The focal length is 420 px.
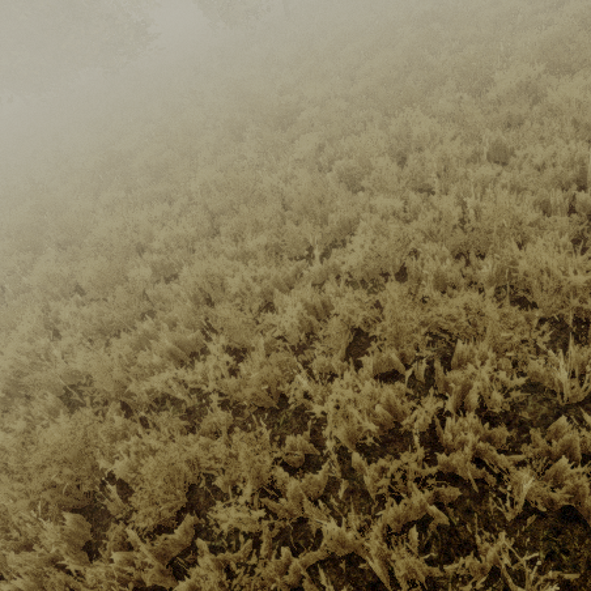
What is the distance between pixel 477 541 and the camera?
2593 millimetres

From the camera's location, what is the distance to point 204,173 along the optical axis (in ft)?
25.7

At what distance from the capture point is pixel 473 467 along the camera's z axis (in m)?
2.91

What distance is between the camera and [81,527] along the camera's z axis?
3382 mm

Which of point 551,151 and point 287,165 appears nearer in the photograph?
point 551,151

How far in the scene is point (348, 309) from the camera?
4.15 m

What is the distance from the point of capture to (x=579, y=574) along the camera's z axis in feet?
8.00

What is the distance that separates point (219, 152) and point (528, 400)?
25.8ft

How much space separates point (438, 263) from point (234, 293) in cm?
222

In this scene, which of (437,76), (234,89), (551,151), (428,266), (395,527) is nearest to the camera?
(395,527)

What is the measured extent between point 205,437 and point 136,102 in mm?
16726

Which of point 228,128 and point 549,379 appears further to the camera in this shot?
point 228,128

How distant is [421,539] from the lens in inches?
111

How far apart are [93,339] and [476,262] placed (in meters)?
4.75

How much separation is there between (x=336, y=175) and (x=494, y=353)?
4.32m

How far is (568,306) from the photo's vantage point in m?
3.84

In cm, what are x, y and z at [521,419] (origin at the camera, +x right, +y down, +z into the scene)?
(168, 93, 325)

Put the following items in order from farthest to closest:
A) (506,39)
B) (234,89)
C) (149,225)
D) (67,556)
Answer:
(234,89) → (506,39) → (149,225) → (67,556)

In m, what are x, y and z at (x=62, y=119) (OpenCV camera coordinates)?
(-10.75, -8.08, 18.58)

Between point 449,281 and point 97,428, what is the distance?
3567mm

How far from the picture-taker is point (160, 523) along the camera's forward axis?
318 cm

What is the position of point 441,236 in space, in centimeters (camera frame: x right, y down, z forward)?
(168, -70, 496)

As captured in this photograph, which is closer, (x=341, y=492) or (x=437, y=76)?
(x=341, y=492)
